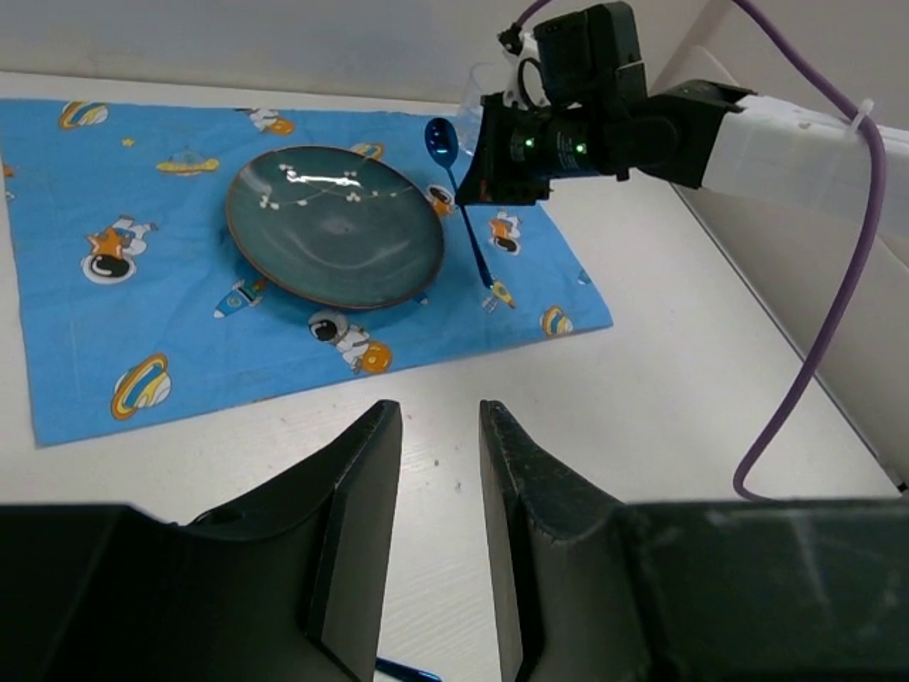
Seen from the wrist camera, the placemat at column 152, row 326 is offset from the fingertips by 0.239 m to the left.
In this image, the depth of the placemat at column 152, row 326 is roughly 0.443 m.
